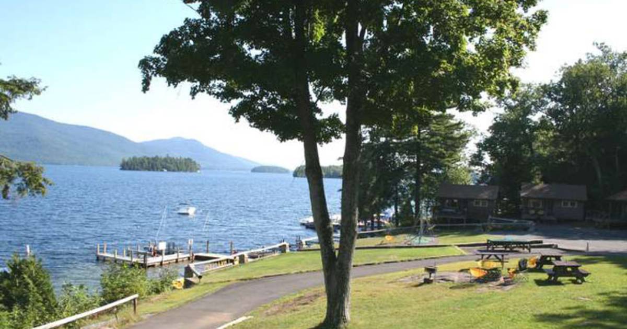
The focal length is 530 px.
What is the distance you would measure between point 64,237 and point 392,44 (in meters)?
58.0

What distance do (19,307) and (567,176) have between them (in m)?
57.9

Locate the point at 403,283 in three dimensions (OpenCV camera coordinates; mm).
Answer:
(3640, 4789, 21203)

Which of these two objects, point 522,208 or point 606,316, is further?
point 522,208

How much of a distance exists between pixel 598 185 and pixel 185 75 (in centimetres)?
5573

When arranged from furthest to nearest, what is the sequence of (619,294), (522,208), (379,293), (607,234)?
(522,208) > (607,234) > (379,293) > (619,294)

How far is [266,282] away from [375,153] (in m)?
32.5

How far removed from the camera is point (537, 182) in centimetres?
6353

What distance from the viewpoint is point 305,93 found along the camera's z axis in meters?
14.2

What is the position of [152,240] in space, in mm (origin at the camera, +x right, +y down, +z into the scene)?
(-19488, 9253, 63688)

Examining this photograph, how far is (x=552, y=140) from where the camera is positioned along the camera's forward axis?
62188mm

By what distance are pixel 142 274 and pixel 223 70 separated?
17291 mm

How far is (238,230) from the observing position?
7725 centimetres

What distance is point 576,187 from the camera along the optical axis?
176 feet

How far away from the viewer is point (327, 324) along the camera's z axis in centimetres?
1412

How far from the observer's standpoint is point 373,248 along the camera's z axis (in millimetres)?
36781

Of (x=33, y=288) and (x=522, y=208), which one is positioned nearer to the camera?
(x=33, y=288)

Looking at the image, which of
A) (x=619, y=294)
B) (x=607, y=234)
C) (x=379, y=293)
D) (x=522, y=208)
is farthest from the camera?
(x=522, y=208)

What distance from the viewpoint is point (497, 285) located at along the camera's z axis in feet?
60.8

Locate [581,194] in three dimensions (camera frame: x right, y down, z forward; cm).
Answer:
(2681, 303, 5256)

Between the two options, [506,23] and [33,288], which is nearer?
[506,23]

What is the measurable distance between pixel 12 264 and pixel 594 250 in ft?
98.5

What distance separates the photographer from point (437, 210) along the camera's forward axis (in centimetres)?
5531
